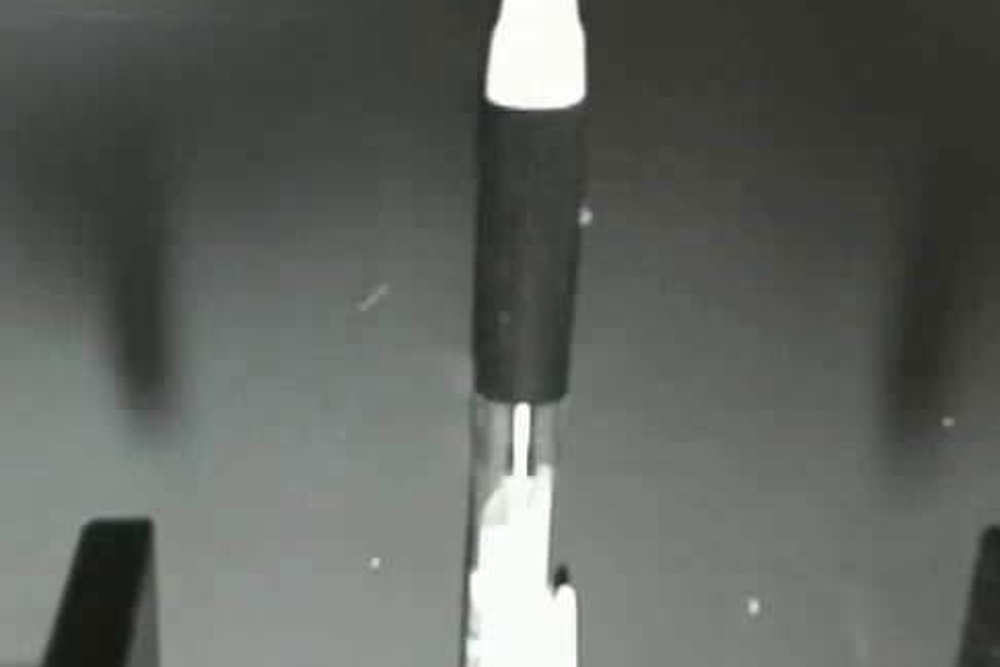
Question: How long do you think the black grip is, in centimeters? Round it. Number only.
Answer: 4

Question: Please tell me the depth of the pen as seen from the camera. [centimeters] Round it. Number only.
Answer: 20

